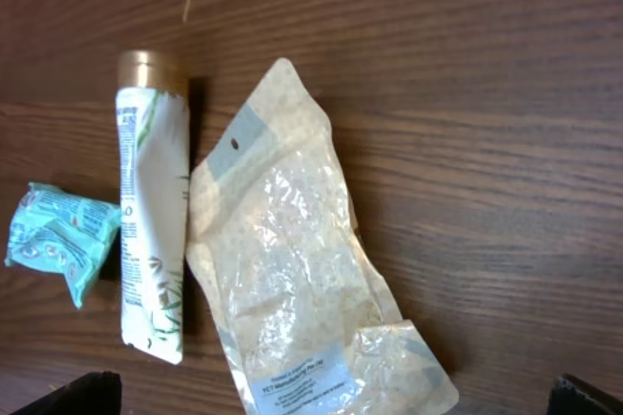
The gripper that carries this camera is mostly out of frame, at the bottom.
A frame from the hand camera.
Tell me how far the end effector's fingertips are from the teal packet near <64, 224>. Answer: around 33.8 cm
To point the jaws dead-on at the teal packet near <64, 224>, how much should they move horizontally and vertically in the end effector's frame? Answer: left by 21.5 cm and down by 6.8 cm
